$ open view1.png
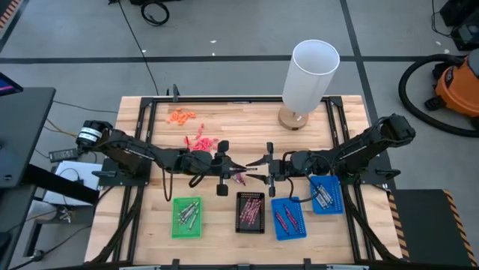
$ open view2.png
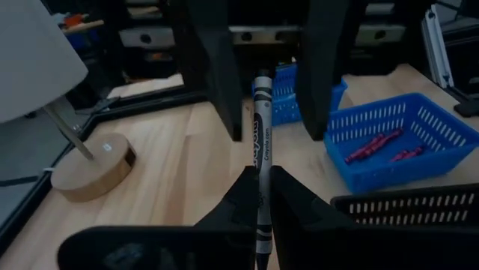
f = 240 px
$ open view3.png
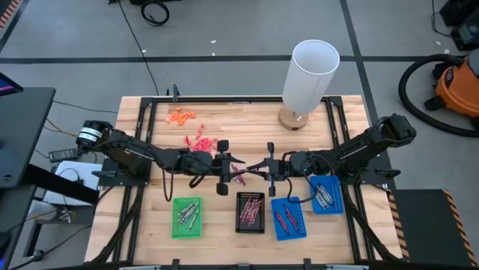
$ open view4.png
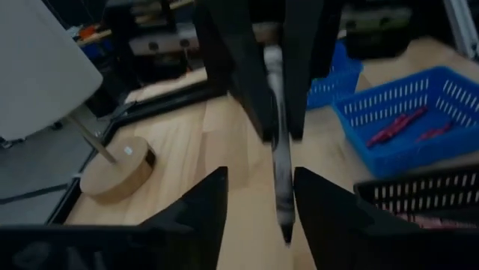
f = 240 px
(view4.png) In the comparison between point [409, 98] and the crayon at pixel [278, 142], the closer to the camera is the crayon at pixel [278, 142].
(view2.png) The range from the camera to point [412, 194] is 0.24 m.
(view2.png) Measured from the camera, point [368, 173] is 0.26 m away.
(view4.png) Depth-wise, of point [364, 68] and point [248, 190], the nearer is point [248, 190].
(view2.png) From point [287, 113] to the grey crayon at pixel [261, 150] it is 0.33 m.
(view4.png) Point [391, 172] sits 0.28 m from the camera.
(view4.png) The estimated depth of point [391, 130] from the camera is 0.33 m.
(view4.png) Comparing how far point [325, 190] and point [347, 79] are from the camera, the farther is point [347, 79].
